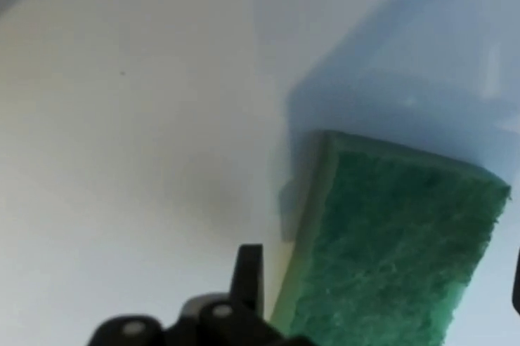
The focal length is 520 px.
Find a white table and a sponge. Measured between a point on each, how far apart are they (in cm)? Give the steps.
White table: at (48, 236), depth ≈ 16.6 cm
Sponge: at (393, 250), depth ≈ 17.1 cm
Gap in the image plane ≈ 11.2 cm
Depth gap = 17.1 − 16.6 = 0.5 cm
Distance = √(gap in the image plane² + depth gap²) = √(11.2² + 0.5²) = 11.2 cm
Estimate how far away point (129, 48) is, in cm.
14.7
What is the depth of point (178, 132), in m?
0.160
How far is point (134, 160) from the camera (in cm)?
16.1
